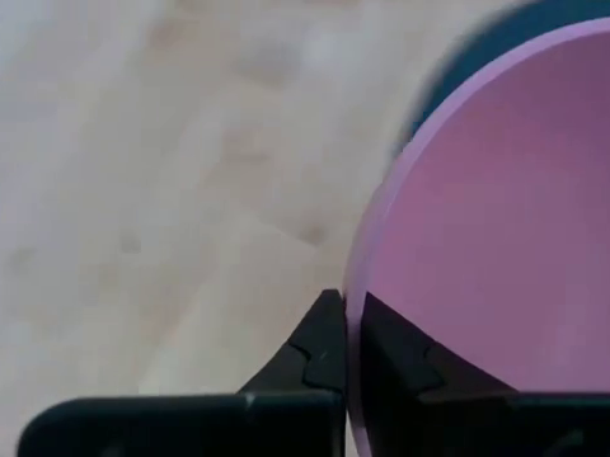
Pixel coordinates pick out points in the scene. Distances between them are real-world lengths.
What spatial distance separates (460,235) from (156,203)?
0.497ft

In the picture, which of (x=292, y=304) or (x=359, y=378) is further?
(x=292, y=304)

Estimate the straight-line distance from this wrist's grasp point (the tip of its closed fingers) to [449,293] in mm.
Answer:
47

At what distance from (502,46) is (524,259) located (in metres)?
0.181

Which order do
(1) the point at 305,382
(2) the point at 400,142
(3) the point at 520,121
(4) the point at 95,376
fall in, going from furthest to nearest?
(2) the point at 400,142
(4) the point at 95,376
(3) the point at 520,121
(1) the point at 305,382

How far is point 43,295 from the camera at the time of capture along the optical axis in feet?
0.657

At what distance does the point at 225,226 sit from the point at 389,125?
0.113m

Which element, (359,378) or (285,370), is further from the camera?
(359,378)

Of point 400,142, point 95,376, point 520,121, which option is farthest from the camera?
point 400,142

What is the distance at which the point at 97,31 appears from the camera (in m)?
0.217

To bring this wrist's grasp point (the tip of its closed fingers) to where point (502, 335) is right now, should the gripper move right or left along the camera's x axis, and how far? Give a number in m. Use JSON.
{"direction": "right", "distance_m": 0.058}

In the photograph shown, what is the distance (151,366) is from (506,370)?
0.533 ft

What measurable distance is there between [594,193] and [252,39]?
0.185 meters

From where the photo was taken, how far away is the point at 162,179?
216mm

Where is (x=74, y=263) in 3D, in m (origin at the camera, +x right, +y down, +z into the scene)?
(-0.115, 0.018, 0.204)

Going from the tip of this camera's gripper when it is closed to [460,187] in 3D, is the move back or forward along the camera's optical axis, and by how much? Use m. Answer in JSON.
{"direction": "forward", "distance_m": 0.021}

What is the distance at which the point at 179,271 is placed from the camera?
8.40 inches

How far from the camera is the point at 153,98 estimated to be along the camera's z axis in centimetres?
21.9

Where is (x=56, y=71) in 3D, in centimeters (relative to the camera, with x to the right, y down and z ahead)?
(-12.8, -8.1, 21.1)

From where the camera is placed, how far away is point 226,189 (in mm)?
222

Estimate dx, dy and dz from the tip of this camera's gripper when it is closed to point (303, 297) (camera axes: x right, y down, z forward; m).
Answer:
(-0.011, 0.018, 0.115)

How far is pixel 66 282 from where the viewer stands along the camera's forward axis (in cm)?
20.3

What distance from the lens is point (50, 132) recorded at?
0.681 ft

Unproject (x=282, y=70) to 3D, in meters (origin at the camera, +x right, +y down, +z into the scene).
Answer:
(-0.013, -0.090, 0.234)

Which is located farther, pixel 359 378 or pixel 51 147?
pixel 51 147

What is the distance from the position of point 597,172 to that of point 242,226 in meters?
0.158

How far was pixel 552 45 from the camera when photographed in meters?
0.093
